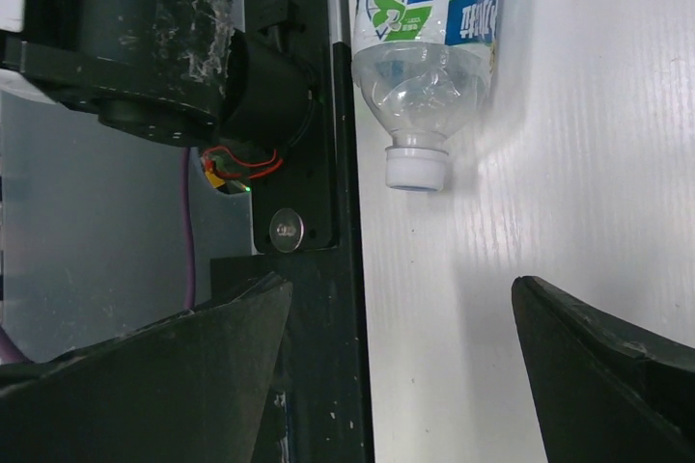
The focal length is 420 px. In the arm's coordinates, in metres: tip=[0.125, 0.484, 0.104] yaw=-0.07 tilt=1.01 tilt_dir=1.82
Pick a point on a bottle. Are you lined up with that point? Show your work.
Bottle: pixel (425, 39)
Where the gripper would land, going straight down: (476, 271)
Gap right in the picture ≈ -0.002 m
Gap up in the picture ≈ 0.103 m
Picture right, in the arm's axes = (cos(yaw), sin(yaw)) = (cos(-0.07), sin(-0.07)) = (0.998, -0.070)
Picture up, in the arm's axes = (-sin(yaw), cos(yaw)) = (0.070, 0.998)
Move = gap right × picture right + gap up × picture up = -0.002 × (0.998, -0.070) + 0.103 × (0.070, 0.998) = (0.005, 0.103) m
Goal = tip + move = (0.125, 0.484) + (0.005, 0.103) = (0.130, 0.587) m
Distance to move = √(0.005² + 0.103²) = 0.103 m
Lined up (within 0.02 m)? 0.103 ≥ 0.02, so no
